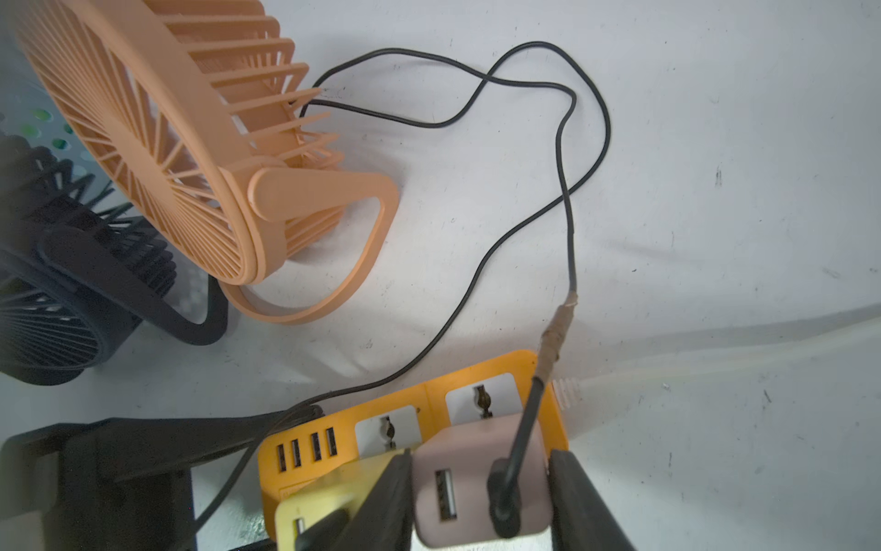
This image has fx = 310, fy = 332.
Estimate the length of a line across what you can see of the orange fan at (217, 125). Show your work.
True span ≈ 11.5 cm
Edge pixels: (125, 195), (301, 62)
Span in the image = √((301 - 125)² + (195 - 62)²) = 221 px
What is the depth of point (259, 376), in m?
0.21
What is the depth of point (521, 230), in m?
0.20
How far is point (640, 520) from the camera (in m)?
0.15
